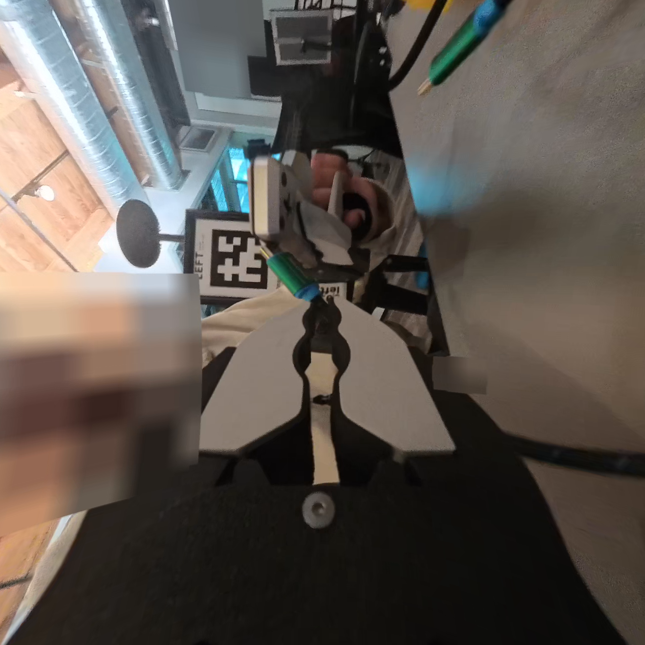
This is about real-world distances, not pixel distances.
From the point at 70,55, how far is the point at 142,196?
4.034 feet

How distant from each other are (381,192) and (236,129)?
5.53 m

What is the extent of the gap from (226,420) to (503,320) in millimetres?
166

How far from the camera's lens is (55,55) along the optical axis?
1991 mm

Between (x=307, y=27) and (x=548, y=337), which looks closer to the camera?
(x=548, y=337)

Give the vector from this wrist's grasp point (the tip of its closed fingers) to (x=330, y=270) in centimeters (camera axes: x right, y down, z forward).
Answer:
(0.8, -4.0, 11.4)

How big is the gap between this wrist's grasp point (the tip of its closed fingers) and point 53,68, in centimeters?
328.3

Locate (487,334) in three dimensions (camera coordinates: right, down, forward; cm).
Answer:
(10.9, 0.8, 17.8)

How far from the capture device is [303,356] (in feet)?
0.32

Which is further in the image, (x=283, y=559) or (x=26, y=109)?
(x=26, y=109)

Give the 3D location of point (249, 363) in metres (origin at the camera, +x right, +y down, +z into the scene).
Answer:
(-0.024, 0.013, 0.087)

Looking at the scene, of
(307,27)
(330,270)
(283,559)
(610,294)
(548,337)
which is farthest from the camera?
(307,27)

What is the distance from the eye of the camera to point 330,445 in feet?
1.11

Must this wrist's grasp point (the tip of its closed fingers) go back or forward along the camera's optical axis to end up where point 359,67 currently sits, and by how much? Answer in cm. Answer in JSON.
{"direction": "forward", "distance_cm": 63.4}

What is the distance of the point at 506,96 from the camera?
17.9cm

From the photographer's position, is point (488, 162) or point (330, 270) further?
point (330, 270)

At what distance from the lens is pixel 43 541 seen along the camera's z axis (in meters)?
2.67

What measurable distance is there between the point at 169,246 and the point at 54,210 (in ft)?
3.60

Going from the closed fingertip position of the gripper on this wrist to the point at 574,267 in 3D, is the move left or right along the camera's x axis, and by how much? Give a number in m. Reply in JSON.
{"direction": "right", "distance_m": 0.114}

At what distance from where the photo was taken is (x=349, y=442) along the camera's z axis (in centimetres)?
6.9

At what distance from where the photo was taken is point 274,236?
145 mm

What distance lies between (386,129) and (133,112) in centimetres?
320.0

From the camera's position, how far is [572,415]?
0.12 metres

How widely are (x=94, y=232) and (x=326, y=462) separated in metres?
4.00

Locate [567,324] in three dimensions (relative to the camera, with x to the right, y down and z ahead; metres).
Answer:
(0.112, 0.001, 0.123)

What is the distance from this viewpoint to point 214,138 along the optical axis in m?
4.31

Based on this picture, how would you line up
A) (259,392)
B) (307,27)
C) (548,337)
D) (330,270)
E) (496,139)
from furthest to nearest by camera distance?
(307,27)
(330,270)
(496,139)
(548,337)
(259,392)
